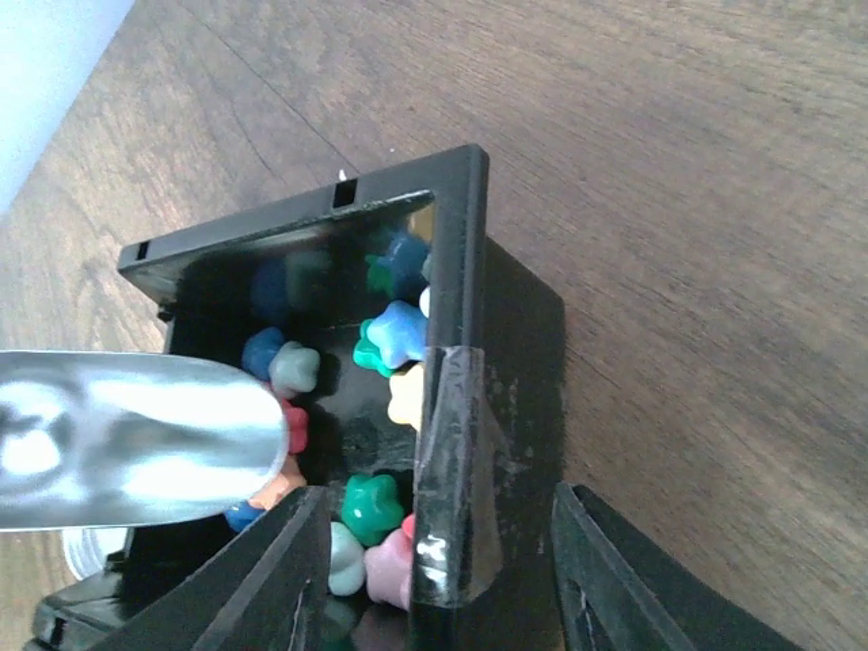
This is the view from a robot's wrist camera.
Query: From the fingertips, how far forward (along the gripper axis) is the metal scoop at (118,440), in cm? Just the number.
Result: 7.1
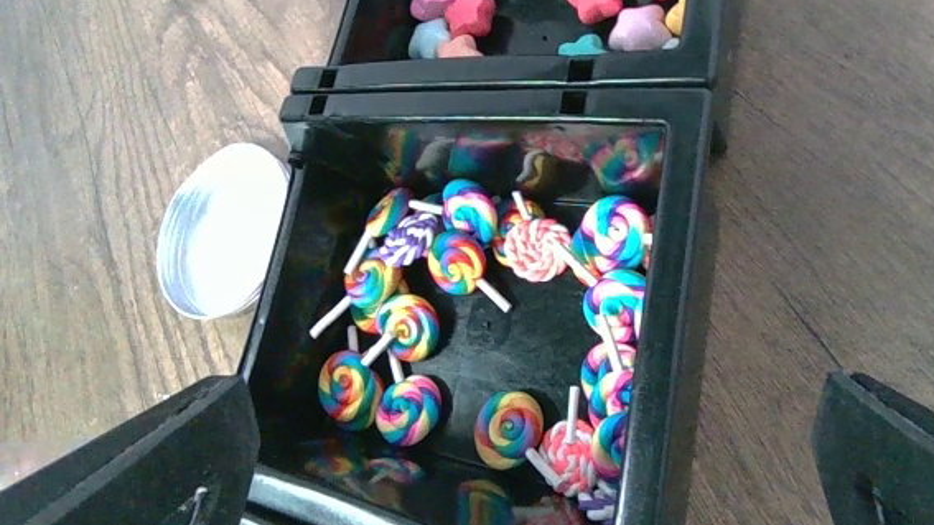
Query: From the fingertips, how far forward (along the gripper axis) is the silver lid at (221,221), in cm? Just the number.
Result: 21.2
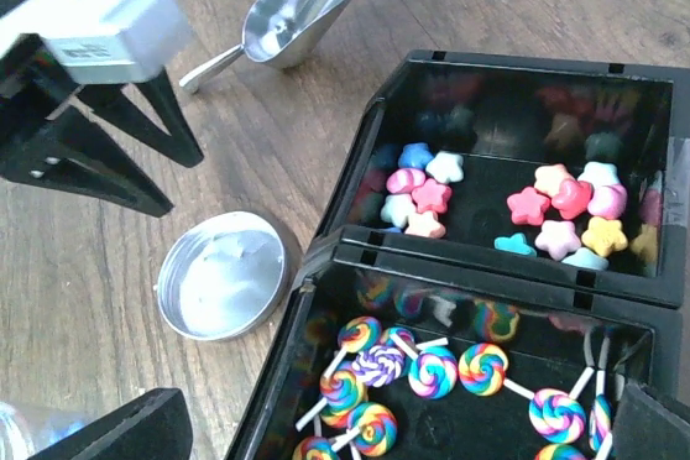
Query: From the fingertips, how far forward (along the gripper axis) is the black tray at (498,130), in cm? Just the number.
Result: 22.1
